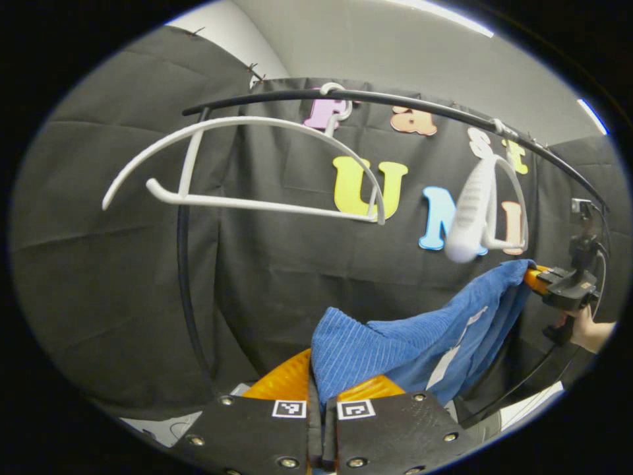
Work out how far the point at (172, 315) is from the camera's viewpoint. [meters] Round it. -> In camera coordinates, the point at (172, 315) has a depth of 0.65 m.
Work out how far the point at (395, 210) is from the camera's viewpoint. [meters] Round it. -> In camera coordinates, the point at (395, 210) has a depth of 0.89 m.
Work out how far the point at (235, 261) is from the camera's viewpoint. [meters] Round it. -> In camera coordinates, the point at (235, 261) has a depth of 0.90 m.
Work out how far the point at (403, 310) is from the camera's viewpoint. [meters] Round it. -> In camera coordinates, the point at (403, 310) has a depth of 0.83 m.
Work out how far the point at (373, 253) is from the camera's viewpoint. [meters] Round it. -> In camera coordinates, the point at (373, 253) has a depth of 0.85 m.
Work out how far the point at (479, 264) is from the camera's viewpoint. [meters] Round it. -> In camera coordinates, the point at (479, 264) has a depth of 0.77 m.
